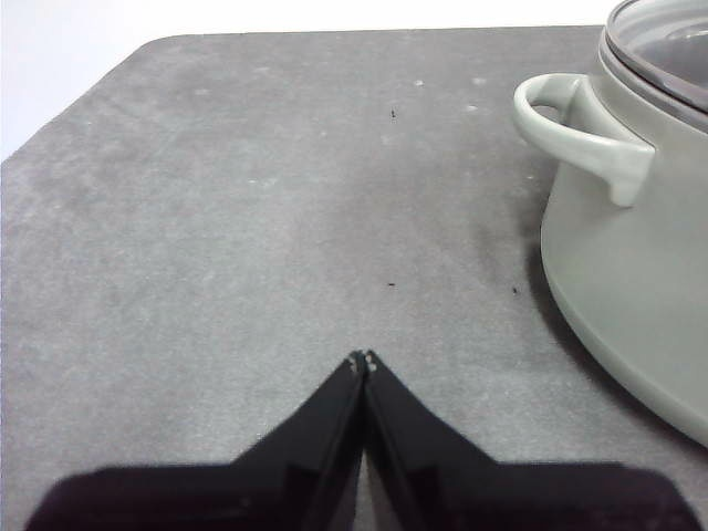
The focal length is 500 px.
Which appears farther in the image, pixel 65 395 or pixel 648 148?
pixel 65 395

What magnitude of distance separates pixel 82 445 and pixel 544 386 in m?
0.218

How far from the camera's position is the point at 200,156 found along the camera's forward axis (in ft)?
1.440

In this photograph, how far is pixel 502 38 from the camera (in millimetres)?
657

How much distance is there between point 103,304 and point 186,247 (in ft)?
0.209

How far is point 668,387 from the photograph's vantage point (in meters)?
0.203

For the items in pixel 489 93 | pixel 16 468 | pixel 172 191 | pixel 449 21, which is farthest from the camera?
pixel 449 21

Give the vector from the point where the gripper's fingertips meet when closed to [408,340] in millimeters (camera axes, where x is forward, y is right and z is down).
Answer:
(138, 25, 13)

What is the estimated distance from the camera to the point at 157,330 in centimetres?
28.2

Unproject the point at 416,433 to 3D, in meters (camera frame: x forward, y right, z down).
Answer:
(0.088, 0.009, 0.029)

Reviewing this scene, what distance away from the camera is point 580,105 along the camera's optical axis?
0.711ft

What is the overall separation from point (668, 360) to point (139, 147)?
435mm

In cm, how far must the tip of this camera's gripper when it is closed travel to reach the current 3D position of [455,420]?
11.7

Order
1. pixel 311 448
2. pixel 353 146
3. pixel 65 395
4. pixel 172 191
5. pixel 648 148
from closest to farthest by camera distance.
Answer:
pixel 311 448, pixel 648 148, pixel 65 395, pixel 172 191, pixel 353 146

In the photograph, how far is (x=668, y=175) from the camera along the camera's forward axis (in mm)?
177

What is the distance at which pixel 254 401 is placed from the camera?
24.4cm

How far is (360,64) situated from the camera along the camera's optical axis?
60.4 centimetres

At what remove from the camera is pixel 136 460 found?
22.3 centimetres

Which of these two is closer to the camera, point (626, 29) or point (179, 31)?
point (626, 29)

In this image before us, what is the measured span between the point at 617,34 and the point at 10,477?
331 mm

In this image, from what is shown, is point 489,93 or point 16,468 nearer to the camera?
point 16,468

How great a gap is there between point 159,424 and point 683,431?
0.230 metres

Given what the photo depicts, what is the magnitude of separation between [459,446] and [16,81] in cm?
82.4

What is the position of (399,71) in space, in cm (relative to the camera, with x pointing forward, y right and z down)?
(58.1, 4.3, -22.5)

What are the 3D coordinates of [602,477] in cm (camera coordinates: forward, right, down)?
(5.5, 2.6, 2.3)

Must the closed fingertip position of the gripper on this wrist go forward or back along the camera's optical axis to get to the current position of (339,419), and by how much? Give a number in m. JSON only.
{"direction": "back", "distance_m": 0.040}

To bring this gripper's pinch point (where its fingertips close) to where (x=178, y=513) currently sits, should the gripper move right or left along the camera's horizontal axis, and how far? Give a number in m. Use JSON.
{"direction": "left", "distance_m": 0.019}
